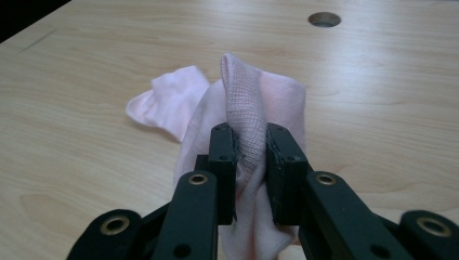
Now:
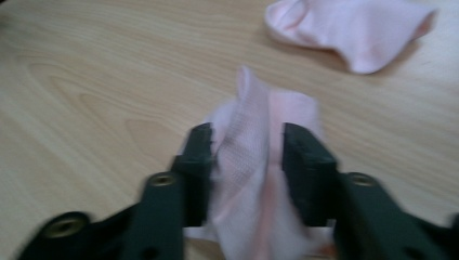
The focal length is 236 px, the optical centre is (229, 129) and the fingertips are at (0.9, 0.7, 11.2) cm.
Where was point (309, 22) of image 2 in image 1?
[153, 111]
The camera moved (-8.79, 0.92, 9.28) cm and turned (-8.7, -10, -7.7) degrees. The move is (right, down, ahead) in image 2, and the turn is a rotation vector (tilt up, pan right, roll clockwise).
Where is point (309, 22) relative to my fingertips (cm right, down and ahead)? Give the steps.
Same point in image 1: (153, 111)
Lens distortion: small
Without the rotation = (153, 111) rotated by (8.7, 10, 7.7) degrees = (200, 68)
Shift in x = 200 - 309 = -109 px
Pixels from centre = 200 - 229 = -29 px
Depth = (focal length * move right - pixels from centre * move ahead) / shift = (236 * (-8.79) - (-29) * 9.28) / (-109) = (-2074.44 - (-269.12)) / (-109) = -1805.32 / (-109) = 16.6 cm
Right of the camera = (x - centre x) * depth / focal length = (309 - 229) * 16.6 / 236 = 5.6 cm
Down from the camera = (y - centre y) * depth / focal length = (22 - 129) * 16.6 / 236 = -7.5 cm
From the fingertips = (right, down, depth) - fingertips = (5.6, -7.5, 16.6) - (0.9, 0.7, 11.2) = (4.7, -8.2, 5.4) cm
If I closed now, would that point be between the fingertips? no
